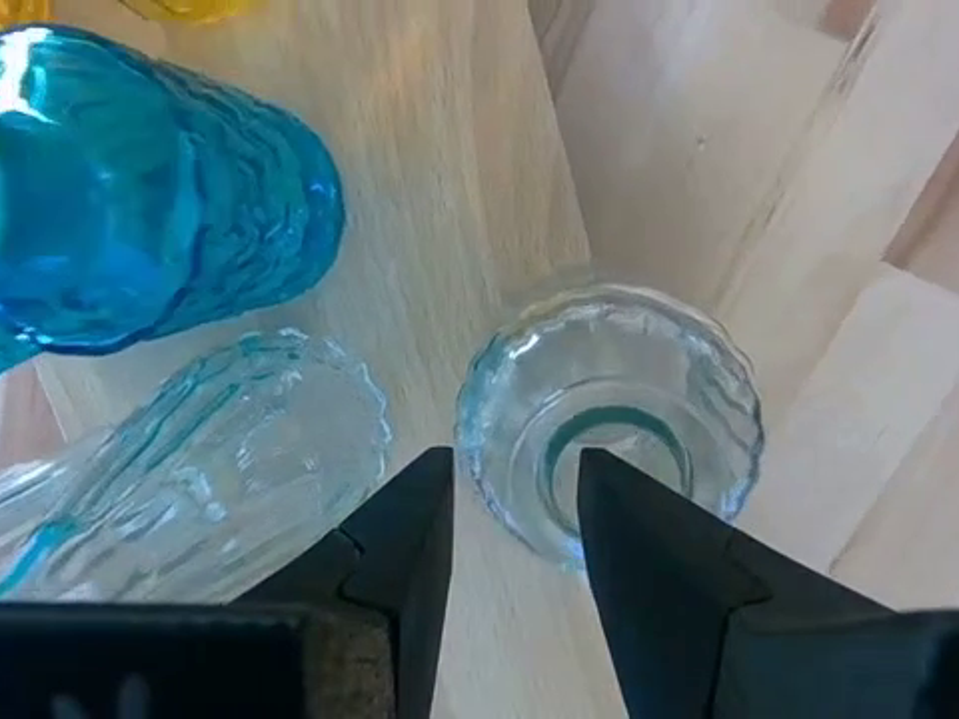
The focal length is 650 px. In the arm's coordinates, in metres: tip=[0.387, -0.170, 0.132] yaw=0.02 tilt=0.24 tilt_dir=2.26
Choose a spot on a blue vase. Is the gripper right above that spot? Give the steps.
Blue vase: pixel (82, 202)
Where the gripper would land: (530, 453)
Gap right in the picture ≈ -0.074 m
Gap up in the picture ≈ 0.046 m
Picture right, in the arm's axes = (cos(yaw), sin(yaw)) = (cos(0.02), sin(0.02)) = (1.000, 0.020)
Picture up, in the arm's axes = (-sin(yaw), cos(yaw)) = (-0.020, 1.000)
Move = gap right · picture right + gap up · picture up = -0.074 · (1.000, 0.020) + 0.046 · (-0.020, 1.000) = (-0.075, 0.045) m
Target = tip + move = (0.387, -0.170) + (-0.075, 0.045) = (0.312, -0.125) m
Length of the move = √((-0.075)² + 0.045²) = 0.087 m
Lined up (within 0.02 m)? 0.087 ≥ 0.02, so no
